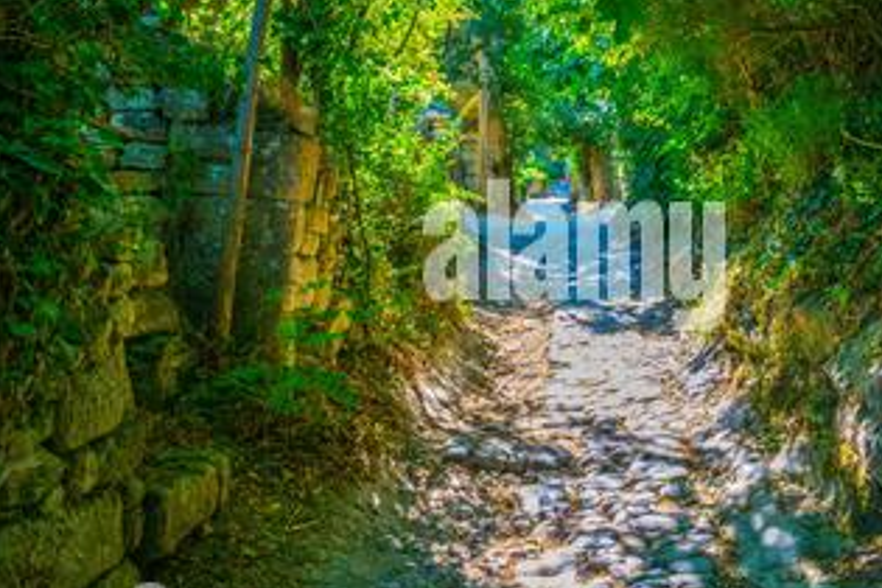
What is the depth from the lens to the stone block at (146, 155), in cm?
560.2
